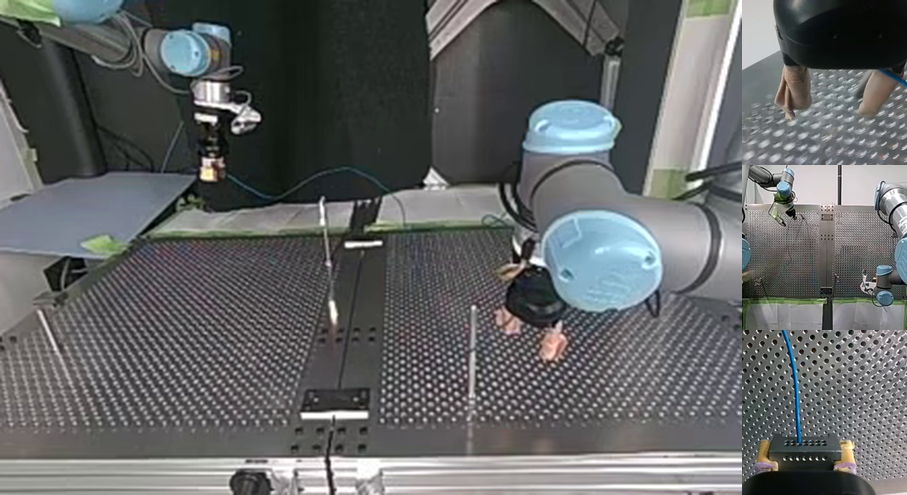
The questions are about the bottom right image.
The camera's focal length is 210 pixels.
In three-dimensional space, how far apart are the surface at (757, 436) and the surface at (834, 409)? -> 16.8 centimetres.
Tell me the distance from the viewpoint to the surface at (874, 367). -> 36.9 centimetres.
Who's farther from the camera here, the surface at (834, 409) or the surface at (882, 337)? -> The surface at (834, 409).
distance the surface at (873, 443) and the surface at (874, 367) -> 17.2 centimetres.
Which is the far one, the surface at (901, 341) or the surface at (747, 437)? -> The surface at (747, 437).
Is the surface at (757, 436) less than 25 centimetres away from where the picture was taken? (Y/N) -> N.
How far do you reckon the surface at (747, 437) is from the surface at (882, 337)? -> 31.1 centimetres.
